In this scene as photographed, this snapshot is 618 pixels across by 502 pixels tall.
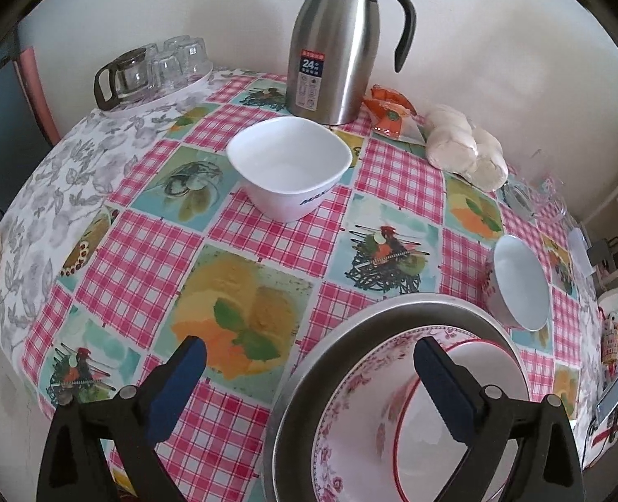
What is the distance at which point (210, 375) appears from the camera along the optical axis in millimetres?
179

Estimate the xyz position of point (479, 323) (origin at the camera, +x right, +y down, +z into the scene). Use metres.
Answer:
(0.140, 0.057, 0.168)

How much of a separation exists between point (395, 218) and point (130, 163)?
0.368 meters

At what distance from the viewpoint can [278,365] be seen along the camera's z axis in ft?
0.627

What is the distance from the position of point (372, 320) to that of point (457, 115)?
372 millimetres

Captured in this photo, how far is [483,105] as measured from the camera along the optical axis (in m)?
0.382

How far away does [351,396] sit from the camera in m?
0.148

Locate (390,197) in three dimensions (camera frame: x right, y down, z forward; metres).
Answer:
(0.100, -0.067, 0.297)

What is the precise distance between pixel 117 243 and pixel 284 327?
208mm

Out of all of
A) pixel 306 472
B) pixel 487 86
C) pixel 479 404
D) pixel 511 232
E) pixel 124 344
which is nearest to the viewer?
pixel 479 404

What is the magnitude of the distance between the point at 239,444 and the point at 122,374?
121 mm

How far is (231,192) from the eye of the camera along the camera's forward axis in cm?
27.3

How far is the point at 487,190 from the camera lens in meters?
0.335

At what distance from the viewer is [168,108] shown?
0.359 meters

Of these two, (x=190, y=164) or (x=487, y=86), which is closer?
(x=190, y=164)

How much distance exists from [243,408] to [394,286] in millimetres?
178

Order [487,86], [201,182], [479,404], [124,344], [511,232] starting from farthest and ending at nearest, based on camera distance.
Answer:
1. [487,86]
2. [511,232]
3. [201,182]
4. [124,344]
5. [479,404]

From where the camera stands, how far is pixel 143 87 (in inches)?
14.19

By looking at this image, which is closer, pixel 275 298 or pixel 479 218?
pixel 275 298

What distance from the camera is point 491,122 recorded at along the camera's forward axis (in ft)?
1.320

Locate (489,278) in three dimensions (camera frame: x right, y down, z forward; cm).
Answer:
(18.2, 2.5, 20.8)

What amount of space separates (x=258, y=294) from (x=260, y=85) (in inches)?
16.23

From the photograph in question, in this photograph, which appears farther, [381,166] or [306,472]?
[381,166]
